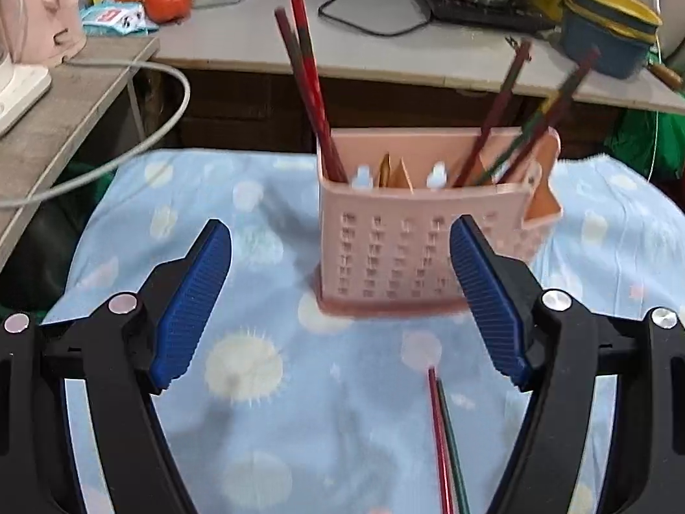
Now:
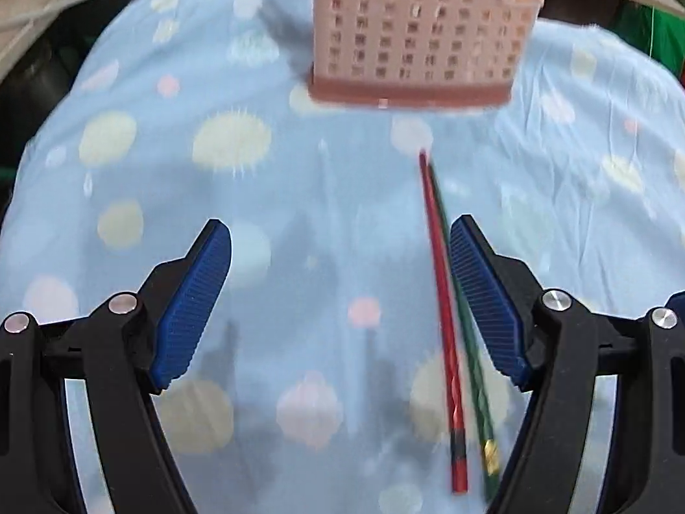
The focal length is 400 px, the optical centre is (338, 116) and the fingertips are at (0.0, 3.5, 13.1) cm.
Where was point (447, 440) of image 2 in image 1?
out of view
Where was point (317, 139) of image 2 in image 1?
[329, 364]
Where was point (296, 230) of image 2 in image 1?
[312, 454]
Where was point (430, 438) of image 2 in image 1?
out of view
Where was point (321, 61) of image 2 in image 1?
[330, 284]
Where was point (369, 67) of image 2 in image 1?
[380, 291]
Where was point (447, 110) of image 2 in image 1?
[455, 314]
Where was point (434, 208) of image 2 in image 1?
[441, 425]
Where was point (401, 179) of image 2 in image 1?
[411, 397]
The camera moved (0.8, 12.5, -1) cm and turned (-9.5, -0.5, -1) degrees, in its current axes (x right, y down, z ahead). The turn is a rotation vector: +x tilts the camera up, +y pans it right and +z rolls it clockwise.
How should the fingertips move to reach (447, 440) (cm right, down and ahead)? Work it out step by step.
In image 1: out of view, so can't triangulate
Depth by eye ≈ 15.5 cm
Right of the camera ≈ 5.8 cm
Down from the camera ≈ 17.3 cm
From the fingertips = (right, down, depth) - fingertips = (5.8, 17.3, 15.5) - (0.0, 3.5, 13.1) = (5.8, 13.8, 2.4) cm
Between the fingers? no
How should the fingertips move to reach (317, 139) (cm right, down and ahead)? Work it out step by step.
In image 1: (329, 364)
Lens distortion: too large to triangulate
Depth by eye ≈ 30.2 cm
Right of the camera = (x - centre x) × depth / focal length = (317 - 338) × 30.2 / 400 = -1.6 cm
Down from the camera = (y - centre y) × depth / focal length = (139 - 116) × 30.2 / 400 = 1.7 cm
From the fingertips = (right, down, depth) - fingertips = (-1.6, 1.7, 30.2) - (0.0, 3.5, 13.1) = (-1.6, -1.8, 17.1) cm
Between the fingers? no
